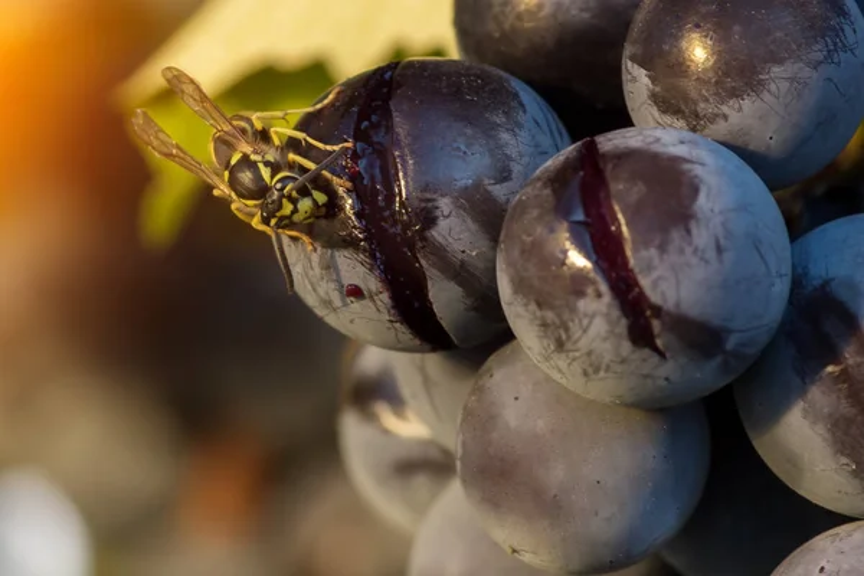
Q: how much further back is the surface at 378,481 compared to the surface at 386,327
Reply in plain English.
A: Taking the surface at 386,327 as the reference, the surface at 378,481 is farther away by 3.6 cm.
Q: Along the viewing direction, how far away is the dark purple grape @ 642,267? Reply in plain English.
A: Measured from the camera, the dark purple grape @ 642,267 is 8.5 cm away.
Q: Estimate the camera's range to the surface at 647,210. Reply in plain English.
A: Seen from the camera, the surface at 647,210 lies at a depth of 8.5 cm.
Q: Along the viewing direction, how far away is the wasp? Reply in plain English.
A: Along the camera's viewing axis, the wasp is 9.9 cm out.
